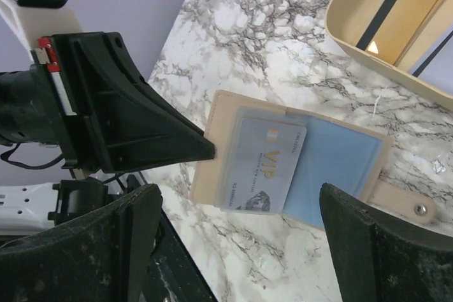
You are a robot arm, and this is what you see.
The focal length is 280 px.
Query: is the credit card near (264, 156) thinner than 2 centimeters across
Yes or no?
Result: No.
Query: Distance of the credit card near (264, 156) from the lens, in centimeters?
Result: 22.1 centimeters.
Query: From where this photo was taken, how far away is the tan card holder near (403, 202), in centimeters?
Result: 23.8 centimeters.
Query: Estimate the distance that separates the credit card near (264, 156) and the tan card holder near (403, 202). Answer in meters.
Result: 0.129 meters.
